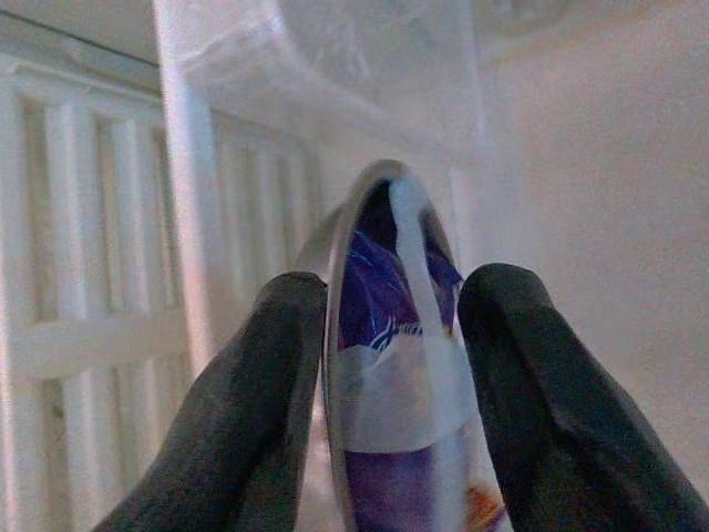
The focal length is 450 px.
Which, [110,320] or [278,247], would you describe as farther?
[278,247]

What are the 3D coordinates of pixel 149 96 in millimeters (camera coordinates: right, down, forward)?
(-127, -102, 279)

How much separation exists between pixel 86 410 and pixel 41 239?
0.090 m

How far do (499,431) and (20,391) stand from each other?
0.740 ft

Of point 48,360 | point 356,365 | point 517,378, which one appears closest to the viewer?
point 517,378

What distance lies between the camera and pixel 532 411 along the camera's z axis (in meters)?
0.065

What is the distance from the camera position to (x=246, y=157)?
34.0 cm

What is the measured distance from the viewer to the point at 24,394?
0.687 feet

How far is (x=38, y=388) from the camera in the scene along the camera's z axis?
0.700 ft

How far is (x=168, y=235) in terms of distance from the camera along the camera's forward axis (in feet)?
0.910

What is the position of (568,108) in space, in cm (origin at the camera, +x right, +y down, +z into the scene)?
(14.2, -10.0, 29.0)

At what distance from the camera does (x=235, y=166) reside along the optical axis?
0.329 m

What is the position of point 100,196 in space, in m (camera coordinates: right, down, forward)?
(-0.140, -0.035, 0.248)

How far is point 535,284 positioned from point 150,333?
23.5 centimetres

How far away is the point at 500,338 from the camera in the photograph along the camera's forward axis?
7.5 centimetres

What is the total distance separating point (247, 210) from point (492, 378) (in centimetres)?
28.4

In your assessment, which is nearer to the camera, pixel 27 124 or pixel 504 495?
pixel 504 495

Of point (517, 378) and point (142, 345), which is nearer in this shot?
point (517, 378)

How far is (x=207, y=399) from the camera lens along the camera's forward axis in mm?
62

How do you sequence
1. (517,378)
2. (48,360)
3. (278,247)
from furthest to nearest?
(278,247) > (48,360) > (517,378)

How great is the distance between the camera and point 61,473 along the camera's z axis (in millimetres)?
218

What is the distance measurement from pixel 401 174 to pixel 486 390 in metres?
0.092

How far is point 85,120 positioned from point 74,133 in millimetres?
11
